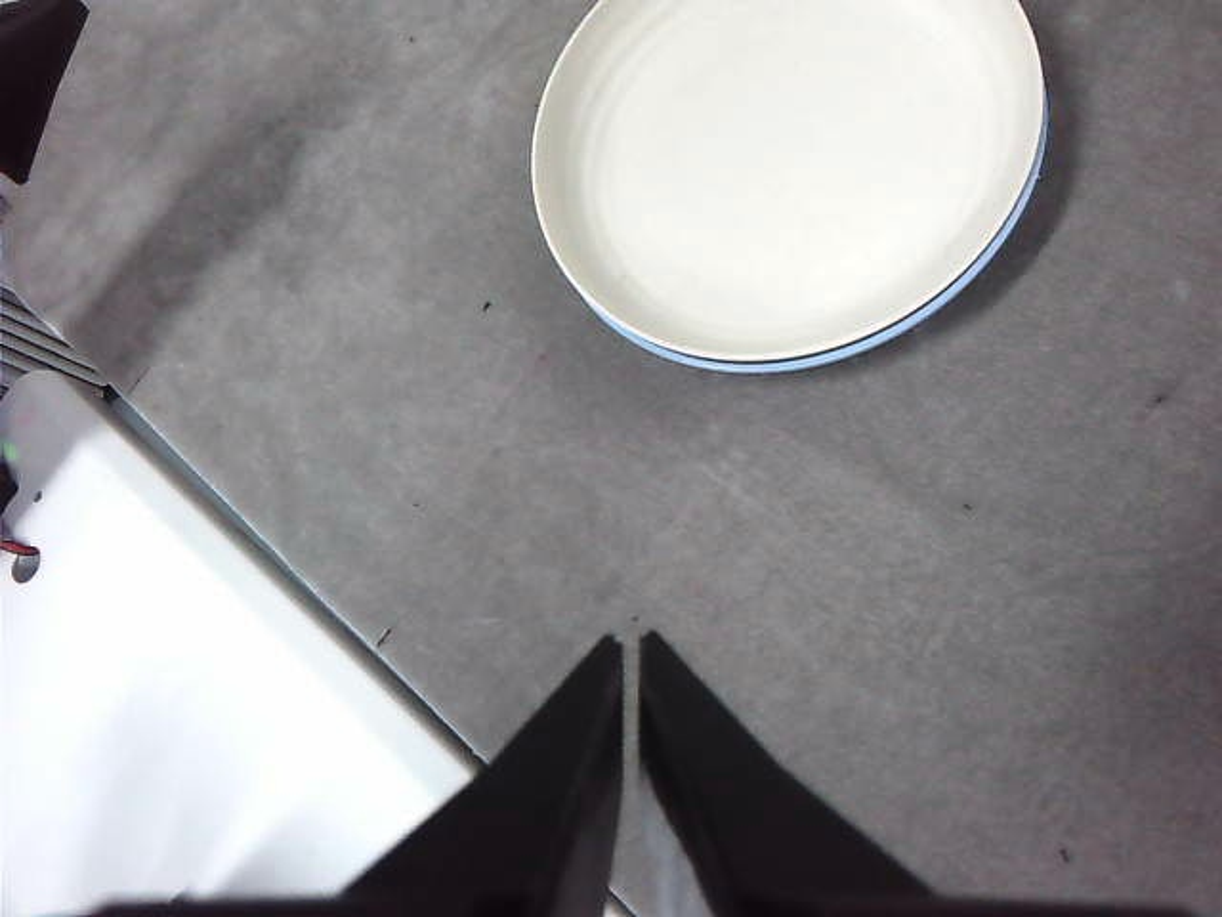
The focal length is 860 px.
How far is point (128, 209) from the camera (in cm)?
51.5
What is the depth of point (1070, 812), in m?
0.272
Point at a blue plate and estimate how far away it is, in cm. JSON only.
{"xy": [823, 358], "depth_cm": 32.4}
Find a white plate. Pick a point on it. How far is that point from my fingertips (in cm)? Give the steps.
Where the fingertips would meet: at (633, 662), depth: about 12.3 cm
White plate: at (787, 170), depth: about 36.7 cm
Ahead = object depth - fingertip depth = 36.7 - 12.3 = 24.4 cm
Right of the fingertips: about 6.8 cm
Down from the fingertips: about -15.1 cm
Straight-line distance = sqrt(ahead^2 + right^2 + down^2) = sqrt(24.4^2 + 6.8^2 + (-15.1)^2) = 29.5 cm
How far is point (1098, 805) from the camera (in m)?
0.270
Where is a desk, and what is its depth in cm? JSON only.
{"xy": [860, 612], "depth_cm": 31.1}
